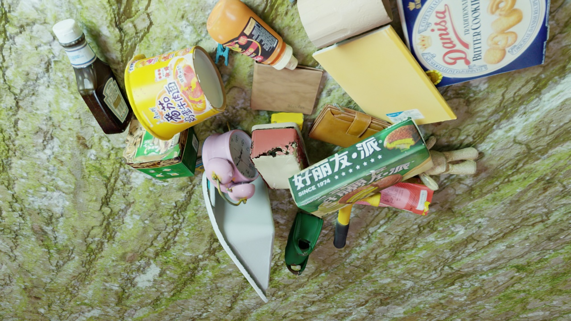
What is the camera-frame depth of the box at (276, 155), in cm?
76.0
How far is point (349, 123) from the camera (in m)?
0.72
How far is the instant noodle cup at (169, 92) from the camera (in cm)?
64.8
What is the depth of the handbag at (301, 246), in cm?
98.0
